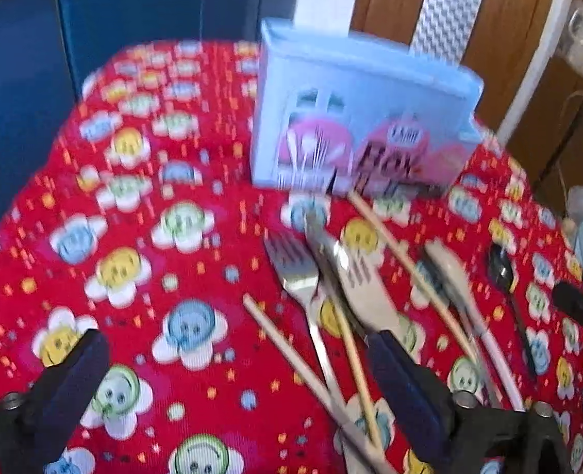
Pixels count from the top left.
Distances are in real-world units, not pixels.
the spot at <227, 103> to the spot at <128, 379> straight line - 271 mm
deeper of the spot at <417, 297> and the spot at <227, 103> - the spot at <227, 103>
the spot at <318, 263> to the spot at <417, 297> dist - 72 mm
